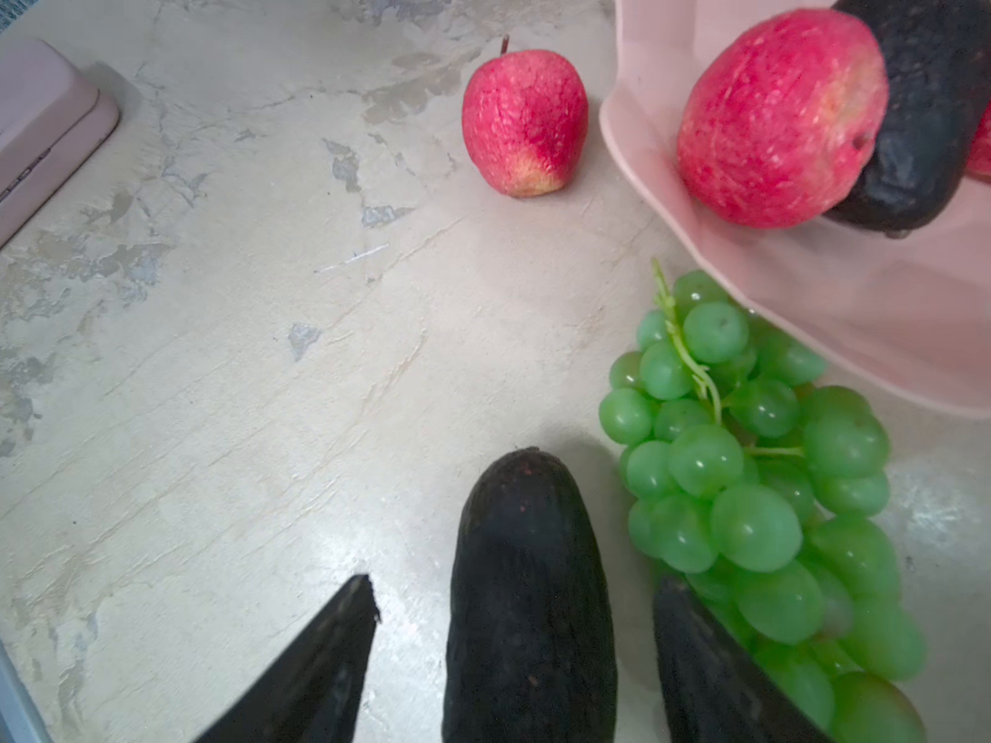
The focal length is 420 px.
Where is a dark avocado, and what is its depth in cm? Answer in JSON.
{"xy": [939, 39], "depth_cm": 12.9}
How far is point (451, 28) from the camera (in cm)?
24.4
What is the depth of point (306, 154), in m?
0.234
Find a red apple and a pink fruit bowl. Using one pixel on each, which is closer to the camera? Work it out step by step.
Red apple: pixel (782, 117), depth ≈ 11.4 cm
Pink fruit bowl: pixel (968, 313), depth ≈ 14.0 cm
Compare the depths: 11.4 < 14.0
Answer: red apple
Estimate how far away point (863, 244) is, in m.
0.163
